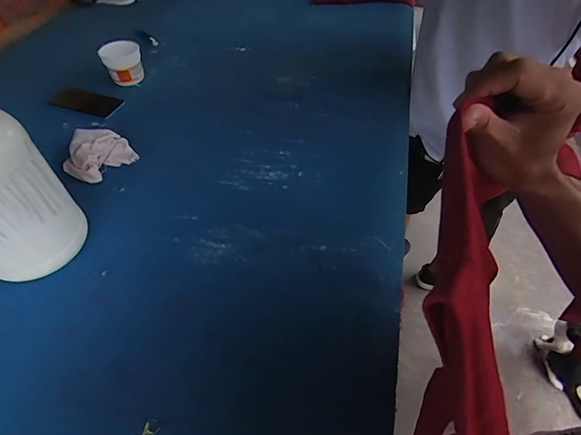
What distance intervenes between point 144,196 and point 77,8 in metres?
0.909

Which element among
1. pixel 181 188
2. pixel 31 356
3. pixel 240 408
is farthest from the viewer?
pixel 181 188

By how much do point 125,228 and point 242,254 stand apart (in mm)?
206

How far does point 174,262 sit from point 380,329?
0.327 m

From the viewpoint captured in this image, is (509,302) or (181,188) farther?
(509,302)

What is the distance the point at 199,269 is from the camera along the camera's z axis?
0.556m

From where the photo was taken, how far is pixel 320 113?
809 millimetres

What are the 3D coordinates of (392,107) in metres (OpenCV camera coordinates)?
(0.240, -0.259, 0.840)

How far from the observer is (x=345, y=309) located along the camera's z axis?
508mm

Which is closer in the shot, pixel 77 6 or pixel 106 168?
pixel 106 168

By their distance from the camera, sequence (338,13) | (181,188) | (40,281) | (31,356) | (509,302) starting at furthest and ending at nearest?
(509,302), (338,13), (181,188), (40,281), (31,356)

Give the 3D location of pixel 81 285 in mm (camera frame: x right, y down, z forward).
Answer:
(-317, 103, 538)

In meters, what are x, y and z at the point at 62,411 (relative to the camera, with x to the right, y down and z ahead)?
(-0.277, 0.236, 0.432)

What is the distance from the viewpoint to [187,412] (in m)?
0.429

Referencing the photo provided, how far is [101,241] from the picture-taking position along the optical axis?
579 mm

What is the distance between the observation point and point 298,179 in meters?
0.679

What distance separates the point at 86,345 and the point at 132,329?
6.4 centimetres

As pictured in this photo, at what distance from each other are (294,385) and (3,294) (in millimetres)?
448

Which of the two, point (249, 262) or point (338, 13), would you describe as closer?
point (249, 262)

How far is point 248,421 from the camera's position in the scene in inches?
16.78

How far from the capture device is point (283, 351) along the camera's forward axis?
0.463 metres

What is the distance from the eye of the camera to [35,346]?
0.488 m

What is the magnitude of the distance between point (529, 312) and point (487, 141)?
147.3cm
